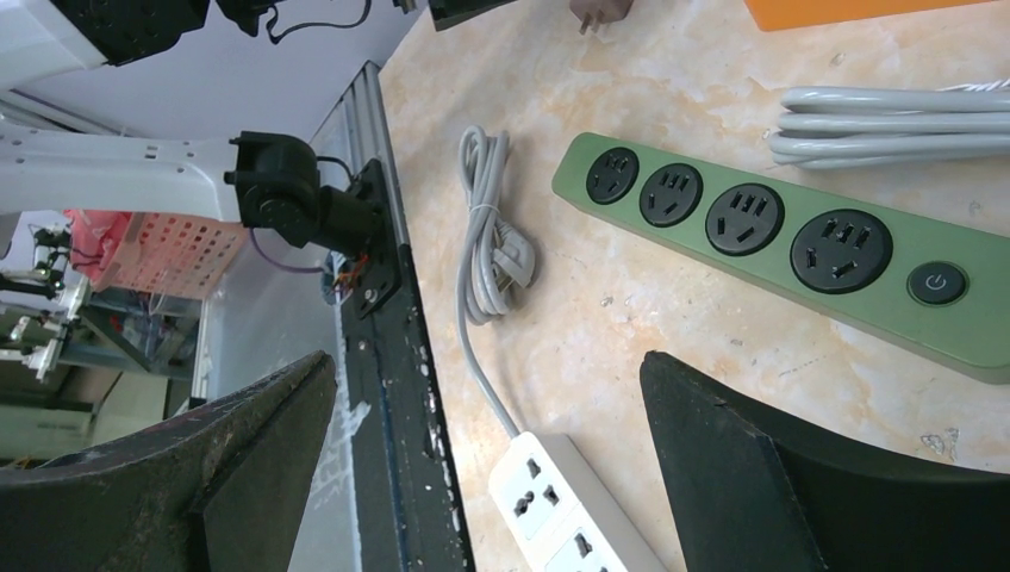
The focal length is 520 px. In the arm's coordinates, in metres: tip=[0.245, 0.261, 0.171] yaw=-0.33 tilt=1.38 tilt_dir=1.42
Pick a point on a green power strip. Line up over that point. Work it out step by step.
Green power strip: pixel (927, 300)
Going straight down, the gripper lands at: (713, 430)
Gap right in the picture ~ 0.099 m
Gap up in the picture ~ 0.030 m
Picture right, in the arm's axes = (cos(yaw), sin(yaw)) = (cos(-0.33), sin(-0.33)) = (0.946, -0.324)
Picture up, in the arm's axes = (-sin(yaw), cos(yaw)) = (0.324, 0.946)
Move = gap right * picture right + gap up * picture up = 0.099 * (0.946, -0.324) + 0.030 * (0.324, 0.946) = (0.103, -0.004) m
New position = tip + move = (0.245, 0.261) + (0.103, -0.004) = (0.348, 0.257) m
Length of the move = sqrt(0.103**2 + (-0.004)**2) = 0.103 m
Lined up to begin with (within 0.02 m)? 0.103 >= 0.02, so no
